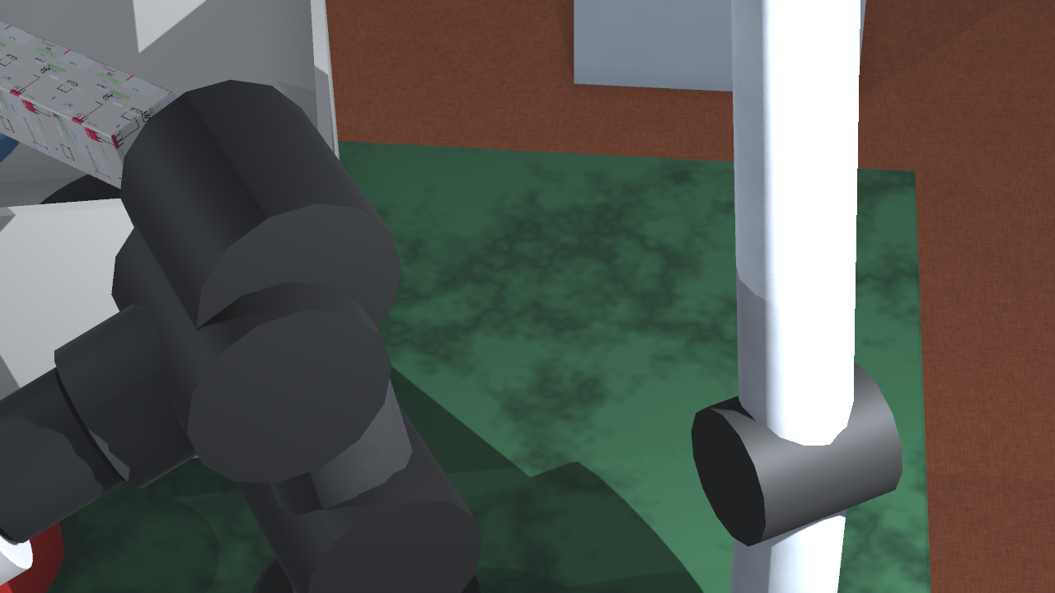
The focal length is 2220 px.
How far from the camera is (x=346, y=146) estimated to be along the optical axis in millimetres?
1382

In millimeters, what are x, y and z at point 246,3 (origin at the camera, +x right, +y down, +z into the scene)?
(-164, -170, 1291)

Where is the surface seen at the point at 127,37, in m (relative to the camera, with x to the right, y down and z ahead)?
(-0.234, -0.152, 1.297)

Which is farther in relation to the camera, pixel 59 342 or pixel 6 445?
pixel 59 342

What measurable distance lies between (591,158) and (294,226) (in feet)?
1.818

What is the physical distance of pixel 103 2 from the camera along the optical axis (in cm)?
128.0

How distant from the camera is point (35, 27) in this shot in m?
1.286

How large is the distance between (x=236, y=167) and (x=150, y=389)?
92 mm

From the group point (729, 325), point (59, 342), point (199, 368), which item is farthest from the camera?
point (729, 325)

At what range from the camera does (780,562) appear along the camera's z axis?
937 mm

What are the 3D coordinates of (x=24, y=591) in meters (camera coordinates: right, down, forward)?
(-0.247, 0.145, 1.087)

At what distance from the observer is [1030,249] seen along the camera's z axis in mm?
2578

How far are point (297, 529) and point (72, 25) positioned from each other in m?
0.446

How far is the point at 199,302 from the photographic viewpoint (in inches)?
32.78

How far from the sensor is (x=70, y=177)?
4.452 feet

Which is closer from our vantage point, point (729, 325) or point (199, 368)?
point (199, 368)

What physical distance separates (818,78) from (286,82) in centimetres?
58.6

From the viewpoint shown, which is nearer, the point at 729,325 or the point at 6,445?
the point at 6,445

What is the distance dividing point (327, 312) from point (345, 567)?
162mm

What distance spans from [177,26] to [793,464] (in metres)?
0.558

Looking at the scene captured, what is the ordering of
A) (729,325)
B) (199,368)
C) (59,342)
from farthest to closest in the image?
1. (729,325)
2. (59,342)
3. (199,368)

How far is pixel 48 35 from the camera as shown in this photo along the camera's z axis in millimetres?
1291

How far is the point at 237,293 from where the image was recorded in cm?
83.8
